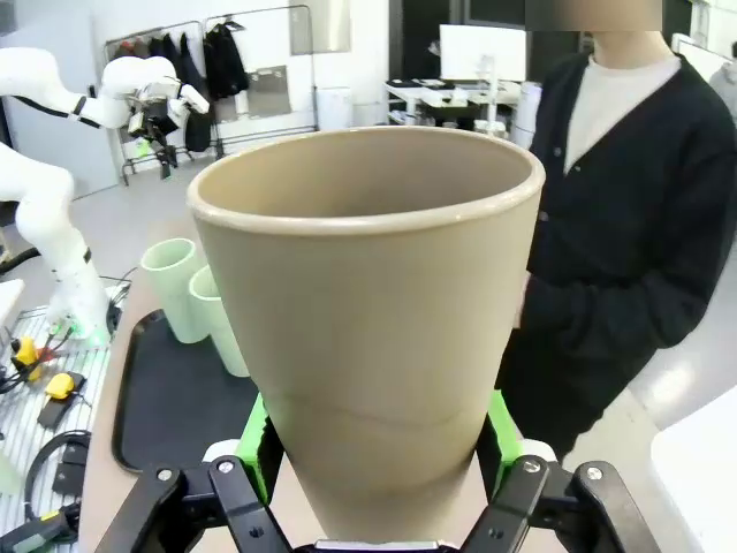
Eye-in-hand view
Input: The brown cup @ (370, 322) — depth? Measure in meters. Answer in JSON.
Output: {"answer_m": 0.072}
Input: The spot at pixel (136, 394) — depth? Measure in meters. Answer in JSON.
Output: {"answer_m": 0.563}
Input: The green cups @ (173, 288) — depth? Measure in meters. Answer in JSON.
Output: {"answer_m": 0.566}
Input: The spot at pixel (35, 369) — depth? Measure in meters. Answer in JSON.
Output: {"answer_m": 0.736}
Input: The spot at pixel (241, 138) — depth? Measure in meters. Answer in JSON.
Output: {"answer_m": 4.000}
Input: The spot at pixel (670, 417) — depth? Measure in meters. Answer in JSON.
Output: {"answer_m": 1.407}
